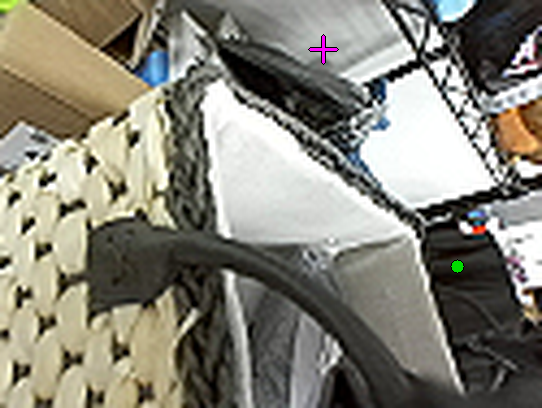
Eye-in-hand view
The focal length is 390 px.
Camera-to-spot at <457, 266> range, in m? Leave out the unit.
1.448
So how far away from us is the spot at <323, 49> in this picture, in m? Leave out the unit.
0.779
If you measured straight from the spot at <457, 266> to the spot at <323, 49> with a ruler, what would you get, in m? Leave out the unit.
1.059
